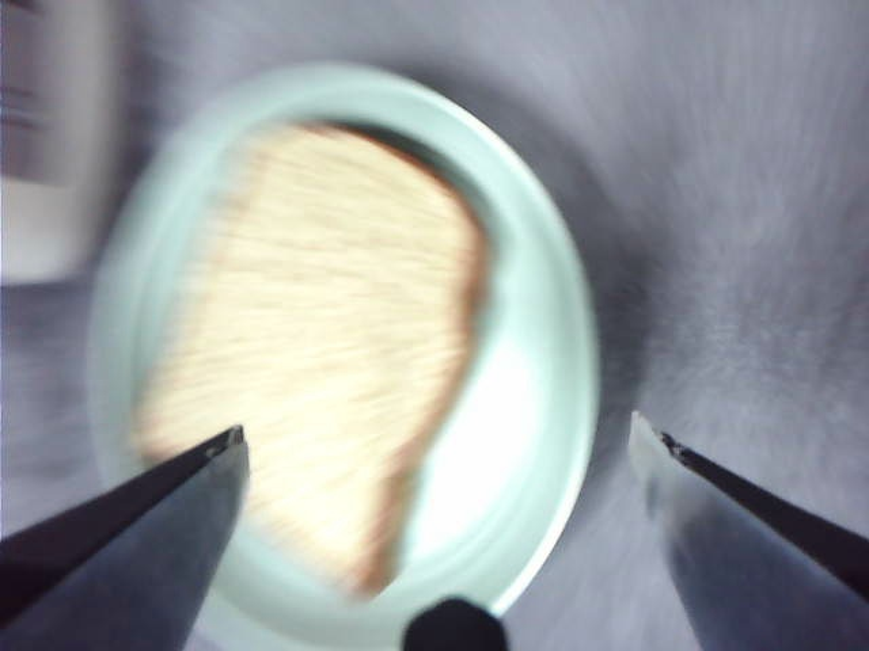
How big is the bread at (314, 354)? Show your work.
Actual size: about 15.0 cm
Edge pixels: (254, 524), (389, 148)
Apparent size = sqrt((389 - 254)^2 + (524 - 148)^2) = 400 px
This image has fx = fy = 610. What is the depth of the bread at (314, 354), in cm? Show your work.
Distance = focal length * actual size / apparent size = 610 * 15.0 / 400 = 22.9 cm
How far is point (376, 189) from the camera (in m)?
0.21
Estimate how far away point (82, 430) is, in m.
0.29
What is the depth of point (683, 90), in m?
0.18
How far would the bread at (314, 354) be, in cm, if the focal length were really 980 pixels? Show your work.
Distance = focal length * actual size / apparent size = 980 * 15.0 / 400 = 36.8 cm
